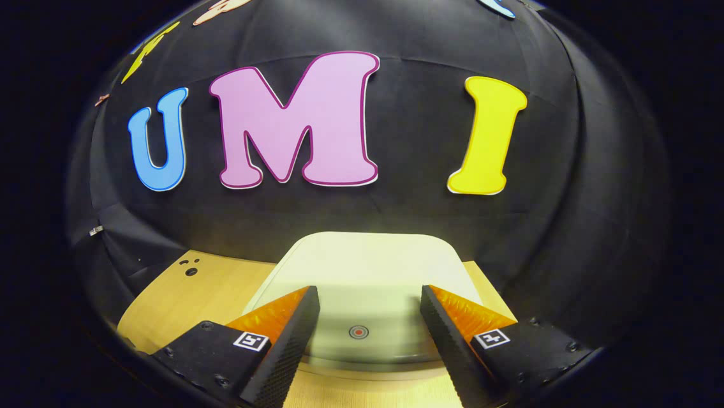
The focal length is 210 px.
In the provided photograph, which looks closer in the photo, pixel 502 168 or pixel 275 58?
pixel 275 58

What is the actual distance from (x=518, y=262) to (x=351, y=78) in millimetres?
775

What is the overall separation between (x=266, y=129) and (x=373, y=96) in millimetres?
212

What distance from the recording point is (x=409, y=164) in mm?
383

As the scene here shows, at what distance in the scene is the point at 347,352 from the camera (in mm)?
108

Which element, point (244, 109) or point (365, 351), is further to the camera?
point (244, 109)

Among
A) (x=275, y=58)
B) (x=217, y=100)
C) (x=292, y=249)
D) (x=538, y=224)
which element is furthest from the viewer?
(x=538, y=224)

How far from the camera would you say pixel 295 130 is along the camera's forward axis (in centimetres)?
34.5

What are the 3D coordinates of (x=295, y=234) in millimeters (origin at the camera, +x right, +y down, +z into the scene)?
(-167, 85, 489)

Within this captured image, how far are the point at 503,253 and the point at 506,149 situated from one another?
379mm

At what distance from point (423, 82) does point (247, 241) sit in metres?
0.621

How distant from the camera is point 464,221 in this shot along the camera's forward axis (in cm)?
45.5

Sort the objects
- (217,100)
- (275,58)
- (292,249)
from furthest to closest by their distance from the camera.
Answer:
(217,100)
(275,58)
(292,249)

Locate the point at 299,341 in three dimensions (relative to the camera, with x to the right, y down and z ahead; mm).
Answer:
(-35, 86, 86)

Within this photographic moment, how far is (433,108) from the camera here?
1.051 feet

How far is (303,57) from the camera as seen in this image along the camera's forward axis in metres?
0.271

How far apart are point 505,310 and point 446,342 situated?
0.465m

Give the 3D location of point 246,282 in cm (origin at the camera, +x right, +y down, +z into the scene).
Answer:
(-35.2, 26.9, 51.1)

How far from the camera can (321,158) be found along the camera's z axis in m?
0.376

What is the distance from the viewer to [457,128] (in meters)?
0.336

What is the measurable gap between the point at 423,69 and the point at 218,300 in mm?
795

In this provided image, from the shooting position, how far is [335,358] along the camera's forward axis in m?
0.103

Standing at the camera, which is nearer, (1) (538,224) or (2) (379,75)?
(2) (379,75)
